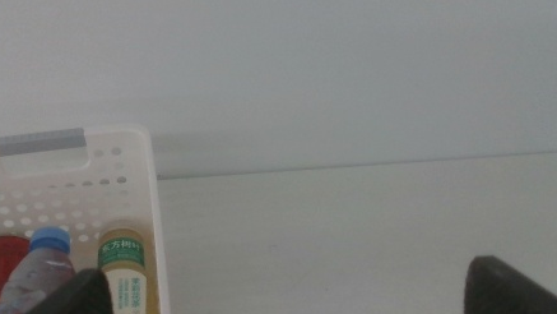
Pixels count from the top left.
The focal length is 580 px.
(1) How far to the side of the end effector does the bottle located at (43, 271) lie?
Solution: 0.178 m to the left or so.
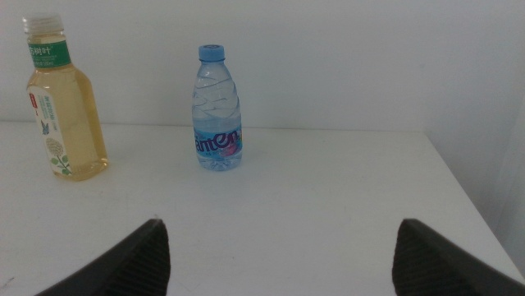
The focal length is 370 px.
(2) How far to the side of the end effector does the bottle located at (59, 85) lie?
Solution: 0.246 m to the left or so.
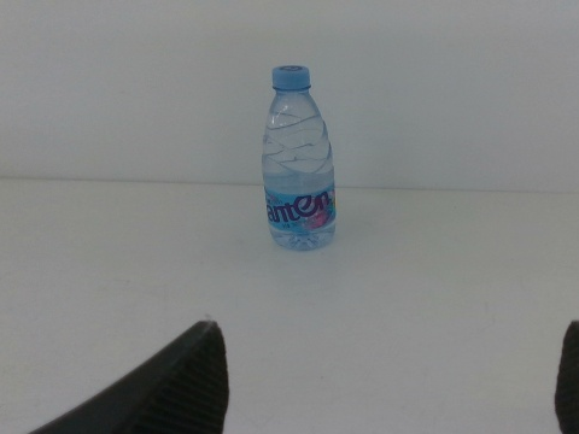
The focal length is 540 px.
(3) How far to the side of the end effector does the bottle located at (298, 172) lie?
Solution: 0.065 m to the left or so.
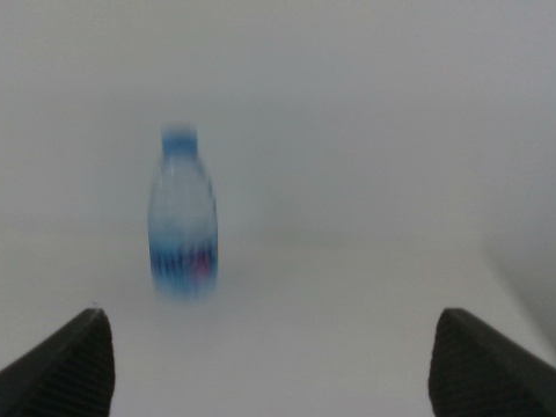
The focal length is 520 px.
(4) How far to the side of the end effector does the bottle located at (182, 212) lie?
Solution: 0.064 m to the left or so.
